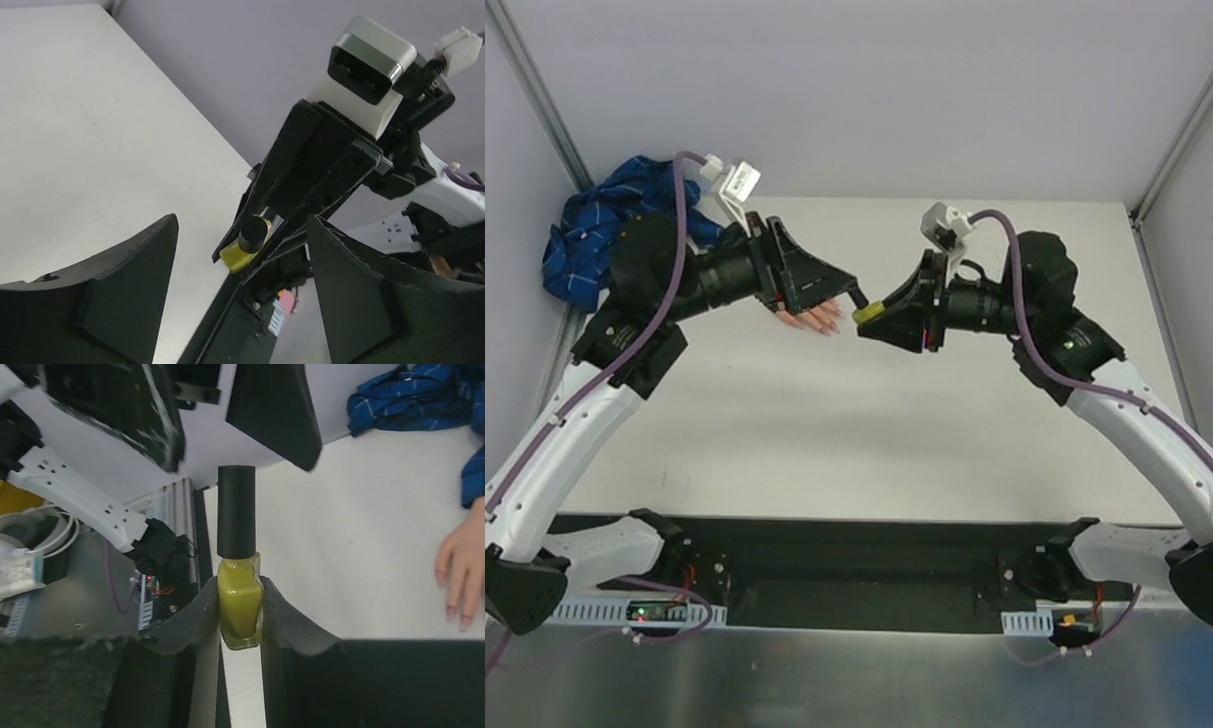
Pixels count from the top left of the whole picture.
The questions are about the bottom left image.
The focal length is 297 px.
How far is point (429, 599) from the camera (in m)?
0.44
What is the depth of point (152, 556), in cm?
51.1
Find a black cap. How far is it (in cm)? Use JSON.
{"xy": [236, 512], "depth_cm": 11.3}
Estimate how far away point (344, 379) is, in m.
0.68
